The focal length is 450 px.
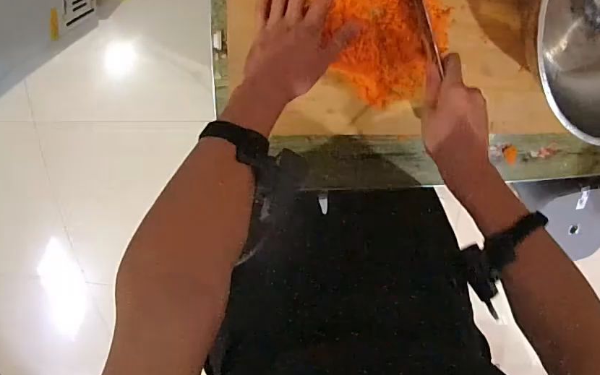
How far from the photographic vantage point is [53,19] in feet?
3.136

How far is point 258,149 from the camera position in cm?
42.9

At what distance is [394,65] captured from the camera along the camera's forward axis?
55.4cm

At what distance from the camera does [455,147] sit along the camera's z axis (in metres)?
0.478

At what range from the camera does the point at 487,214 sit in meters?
0.449

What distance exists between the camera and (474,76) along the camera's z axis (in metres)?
0.598

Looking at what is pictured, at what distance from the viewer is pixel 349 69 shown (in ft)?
1.775
